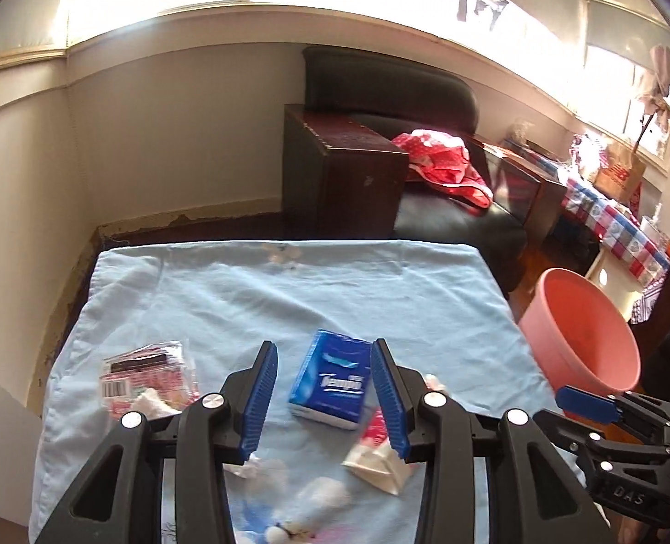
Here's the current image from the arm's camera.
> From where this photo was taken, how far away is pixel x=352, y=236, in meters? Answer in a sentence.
Looking through the camera, pixel x=352, y=236 is about 0.647 m away.
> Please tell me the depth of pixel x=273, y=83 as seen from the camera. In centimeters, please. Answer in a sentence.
From the lens, pixel x=273, y=83 is about 93.2 cm away.
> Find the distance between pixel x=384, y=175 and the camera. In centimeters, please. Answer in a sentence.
In camera coordinates, pixel x=384, y=175 has a depth of 56.7 cm.
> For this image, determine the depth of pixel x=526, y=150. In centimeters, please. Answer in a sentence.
Pixel x=526, y=150 sits 135.0 cm from the camera.
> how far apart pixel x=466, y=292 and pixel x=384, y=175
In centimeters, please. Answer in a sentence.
Pixel x=466, y=292 and pixel x=384, y=175 are 33.5 cm apart.
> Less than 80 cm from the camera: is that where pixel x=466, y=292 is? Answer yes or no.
Yes.
